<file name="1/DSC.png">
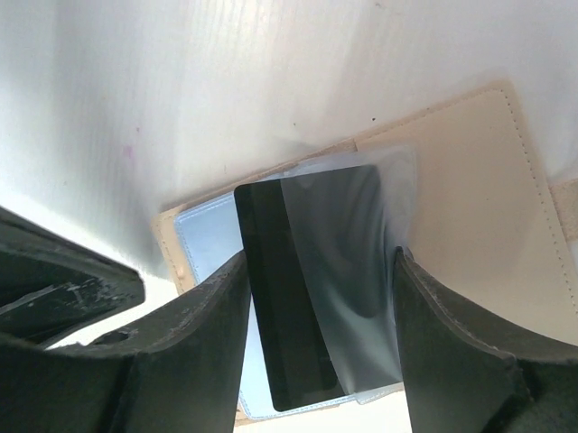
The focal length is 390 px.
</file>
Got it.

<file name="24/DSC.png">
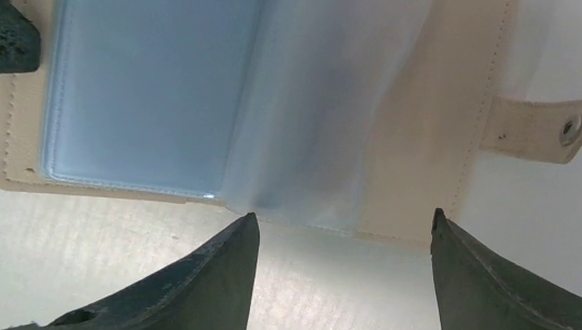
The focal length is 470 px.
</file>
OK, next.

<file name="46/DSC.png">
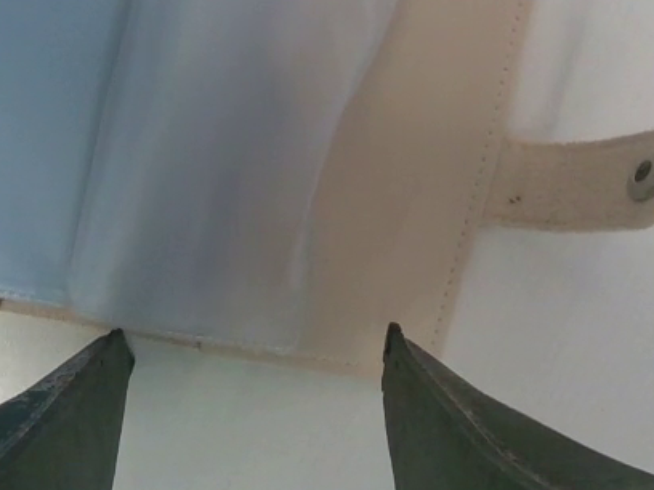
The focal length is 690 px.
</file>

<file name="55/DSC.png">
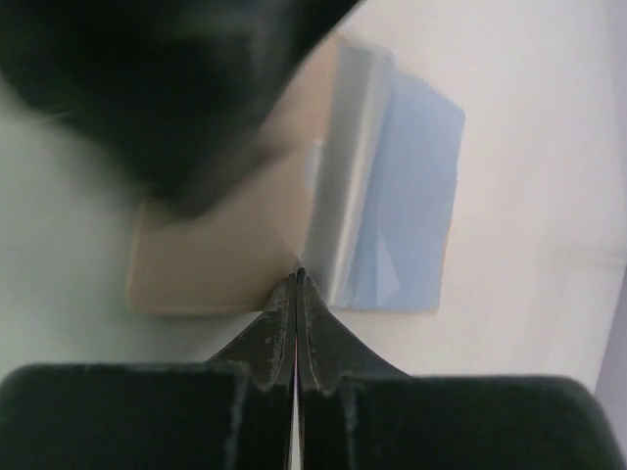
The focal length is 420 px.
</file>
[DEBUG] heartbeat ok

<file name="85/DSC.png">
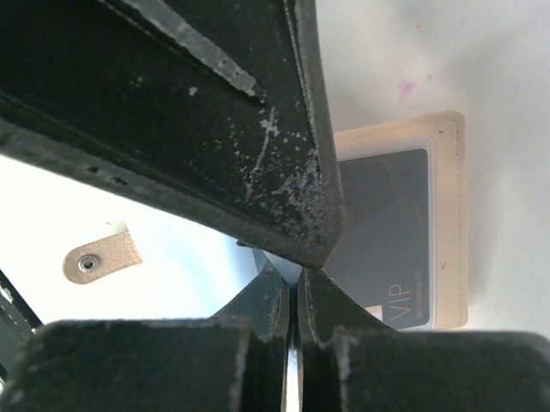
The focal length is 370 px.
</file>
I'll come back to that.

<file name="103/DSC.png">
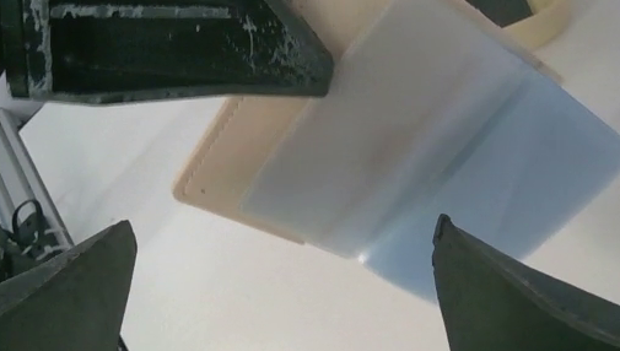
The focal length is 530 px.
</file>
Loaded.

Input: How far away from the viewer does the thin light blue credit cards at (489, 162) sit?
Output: 18.7 cm
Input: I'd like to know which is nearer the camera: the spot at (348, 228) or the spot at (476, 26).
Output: The spot at (476, 26)
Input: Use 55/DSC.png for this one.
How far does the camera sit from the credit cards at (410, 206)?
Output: 20.4 cm
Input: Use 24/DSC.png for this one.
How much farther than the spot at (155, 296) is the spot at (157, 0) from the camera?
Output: 6.4 cm
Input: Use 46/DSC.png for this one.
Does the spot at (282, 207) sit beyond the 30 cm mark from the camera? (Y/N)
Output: N
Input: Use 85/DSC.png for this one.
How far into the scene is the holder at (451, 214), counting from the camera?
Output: 17.8 cm
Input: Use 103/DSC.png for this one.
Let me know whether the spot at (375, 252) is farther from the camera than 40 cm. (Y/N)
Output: N
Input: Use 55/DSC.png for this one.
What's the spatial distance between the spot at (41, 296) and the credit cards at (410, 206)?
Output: 15.6 cm
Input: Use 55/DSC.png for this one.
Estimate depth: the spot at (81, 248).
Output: 10.6 cm
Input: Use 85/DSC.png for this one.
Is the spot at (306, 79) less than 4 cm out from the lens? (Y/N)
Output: N
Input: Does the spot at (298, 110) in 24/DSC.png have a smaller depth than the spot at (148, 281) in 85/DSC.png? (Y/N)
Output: Y
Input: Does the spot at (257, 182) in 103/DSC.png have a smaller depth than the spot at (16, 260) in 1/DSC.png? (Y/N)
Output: N
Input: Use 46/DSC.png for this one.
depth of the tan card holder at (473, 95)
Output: 16.8 cm
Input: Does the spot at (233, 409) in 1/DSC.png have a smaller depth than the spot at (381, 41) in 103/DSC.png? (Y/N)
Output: Y
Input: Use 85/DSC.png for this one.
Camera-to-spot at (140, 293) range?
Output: 22.4 cm
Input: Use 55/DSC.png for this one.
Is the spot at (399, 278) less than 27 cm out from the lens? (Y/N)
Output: Y
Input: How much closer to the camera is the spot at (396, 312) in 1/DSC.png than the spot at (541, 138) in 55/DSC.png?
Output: 20.8 cm
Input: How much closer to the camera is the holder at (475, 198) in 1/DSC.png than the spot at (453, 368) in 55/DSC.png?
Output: 12.9 cm
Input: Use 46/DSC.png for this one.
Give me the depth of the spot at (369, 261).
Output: 16.4 cm
